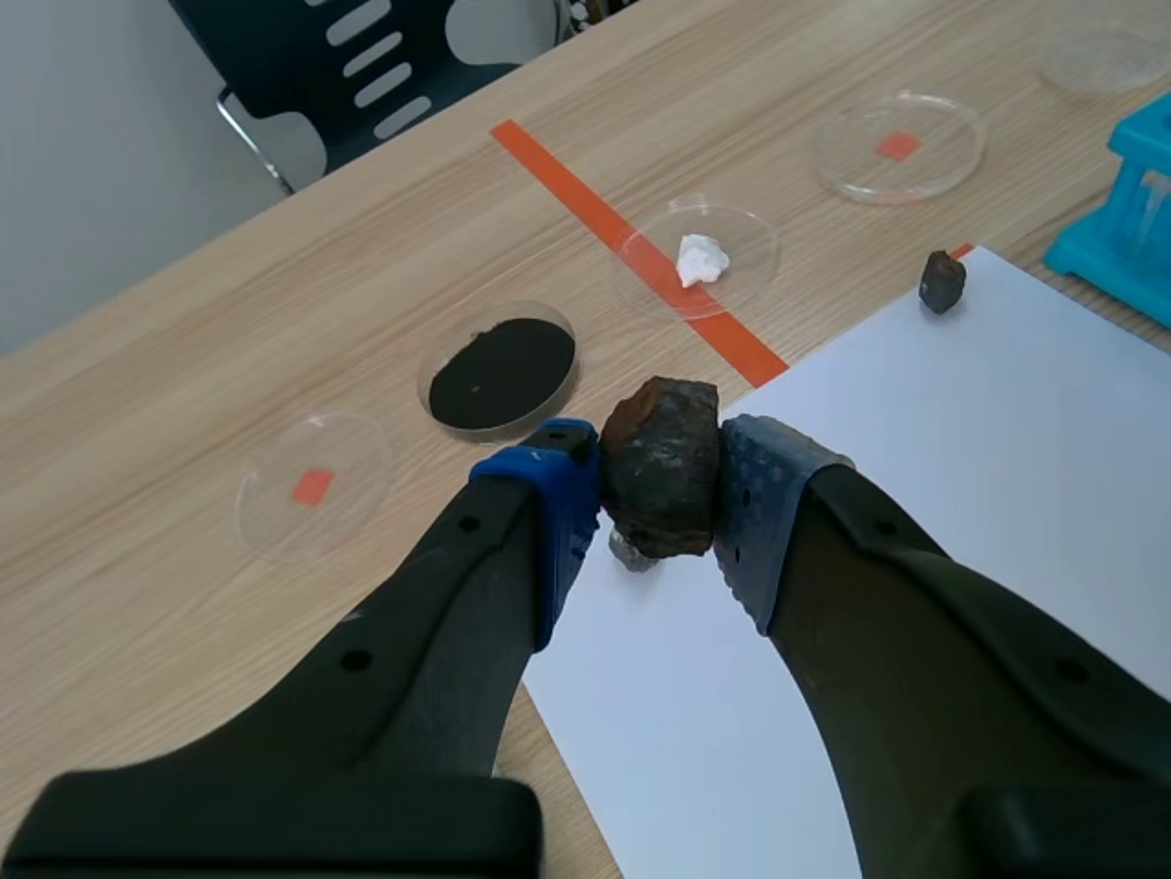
### Does a 0.043 m opening suffice to grasp the dark brown mineral seen at (661, 473) across its width? True or false?
true

### Which lies at a shorter distance from the camera: the white paper seen at (954, 477) or the dark brown mineral seen at (661, 473)? Reply in plain English.
The dark brown mineral, it seems.

### Measure how far the white paper seen at (954, 477) and the dark brown mineral seen at (661, 473) are from each other. Reply in plain English.
Approximately 0.205 m.

